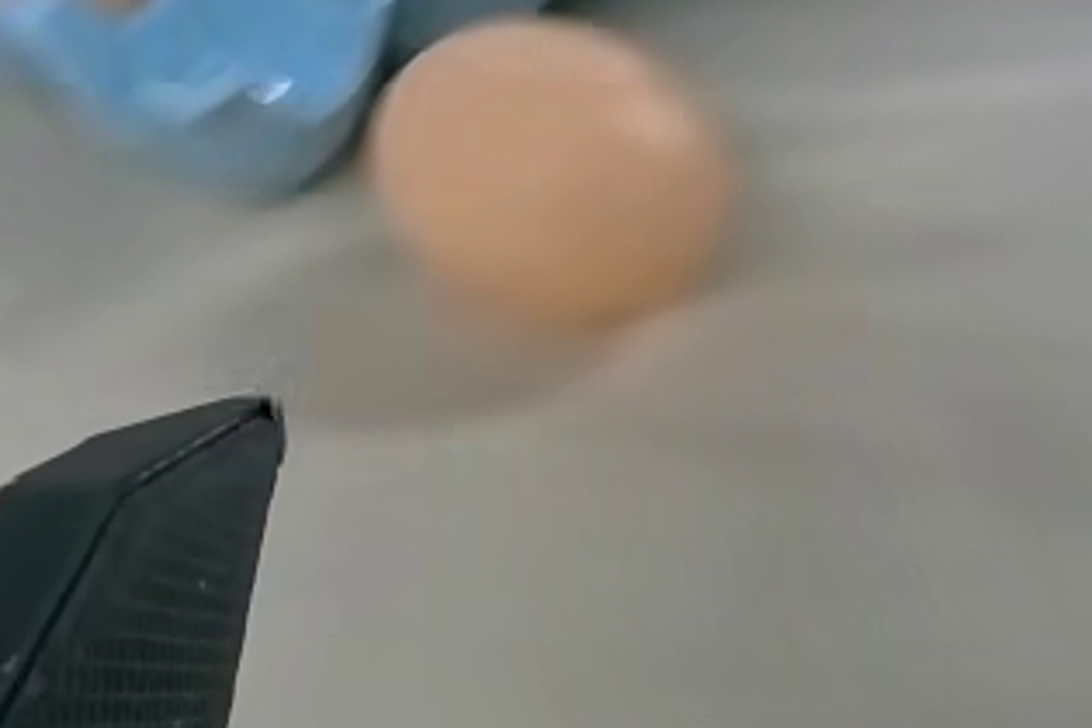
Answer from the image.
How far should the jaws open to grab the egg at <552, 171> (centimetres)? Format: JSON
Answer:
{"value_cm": 5.0}
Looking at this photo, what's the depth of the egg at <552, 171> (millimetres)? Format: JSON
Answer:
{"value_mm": 179}
